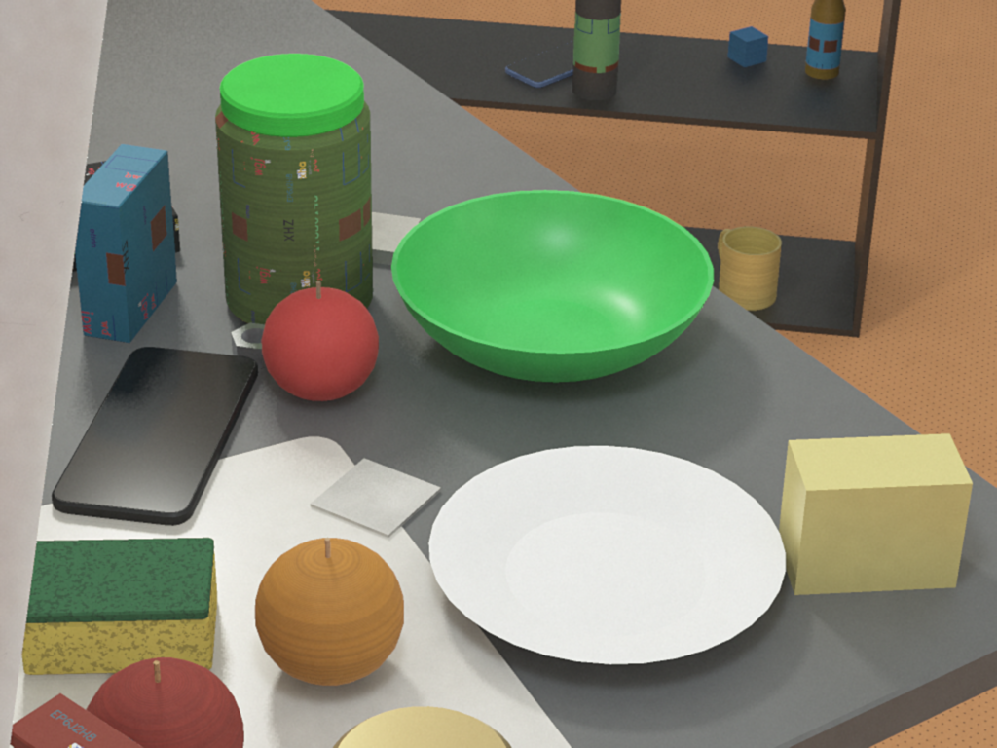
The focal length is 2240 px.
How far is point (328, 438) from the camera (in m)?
1.238
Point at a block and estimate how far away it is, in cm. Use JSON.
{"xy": [873, 513], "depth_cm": 110.6}
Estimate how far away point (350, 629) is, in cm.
102.7
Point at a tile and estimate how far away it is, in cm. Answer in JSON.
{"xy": [375, 498], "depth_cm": 118.8}
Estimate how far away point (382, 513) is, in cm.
117.6
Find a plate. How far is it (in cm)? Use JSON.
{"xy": [607, 554], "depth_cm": 114.7}
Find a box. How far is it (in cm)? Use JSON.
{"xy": [125, 243], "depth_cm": 128.3}
